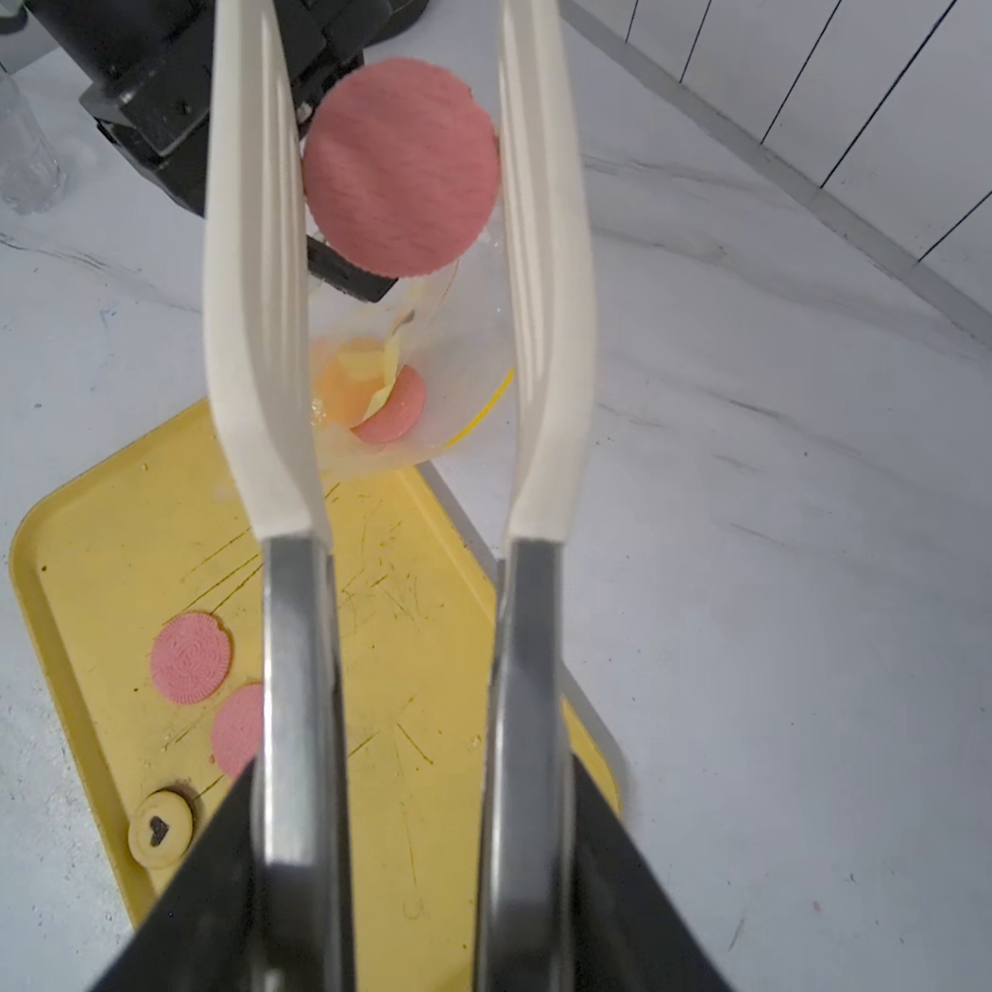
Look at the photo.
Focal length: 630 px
* **distance camera to the pink cookie seen at (189,658) (centimetres):** 33.7
* **required jaw opening for the pink cookie seen at (189,658) (centimetres):** 4.3
